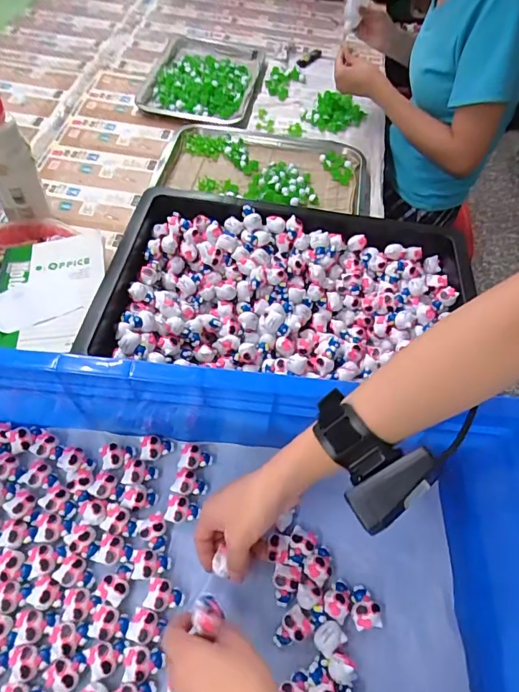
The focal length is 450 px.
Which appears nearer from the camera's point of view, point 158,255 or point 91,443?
point 91,443

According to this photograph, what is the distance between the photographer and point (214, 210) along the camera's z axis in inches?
25.54

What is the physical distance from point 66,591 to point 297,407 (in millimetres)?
270

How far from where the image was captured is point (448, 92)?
0.789m

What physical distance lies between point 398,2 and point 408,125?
86.1cm

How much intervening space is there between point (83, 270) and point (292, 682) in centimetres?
53.1

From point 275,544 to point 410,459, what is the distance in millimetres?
182

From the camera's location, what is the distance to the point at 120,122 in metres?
0.892

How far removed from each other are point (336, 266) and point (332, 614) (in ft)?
1.376

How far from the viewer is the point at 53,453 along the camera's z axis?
47.5 cm

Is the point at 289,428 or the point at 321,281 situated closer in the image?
the point at 289,428

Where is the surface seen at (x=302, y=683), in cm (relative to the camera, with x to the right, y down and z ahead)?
(3.7, 28.7, 38.6)

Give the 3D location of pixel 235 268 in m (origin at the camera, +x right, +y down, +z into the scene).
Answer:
(-0.032, -0.104, 0.610)

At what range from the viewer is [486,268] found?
1832 millimetres

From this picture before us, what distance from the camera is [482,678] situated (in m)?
0.402

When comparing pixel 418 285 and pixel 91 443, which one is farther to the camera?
pixel 418 285

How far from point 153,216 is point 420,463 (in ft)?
1.596

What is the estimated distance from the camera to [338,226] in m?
0.634

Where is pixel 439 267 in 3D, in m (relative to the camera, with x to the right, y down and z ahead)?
(0.259, -0.113, 0.653)

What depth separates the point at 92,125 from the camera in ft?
2.911

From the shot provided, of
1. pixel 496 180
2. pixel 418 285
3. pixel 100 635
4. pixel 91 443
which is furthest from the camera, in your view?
pixel 496 180

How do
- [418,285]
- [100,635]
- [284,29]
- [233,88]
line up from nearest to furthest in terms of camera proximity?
[100,635] → [418,285] → [233,88] → [284,29]

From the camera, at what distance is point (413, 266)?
60.4cm
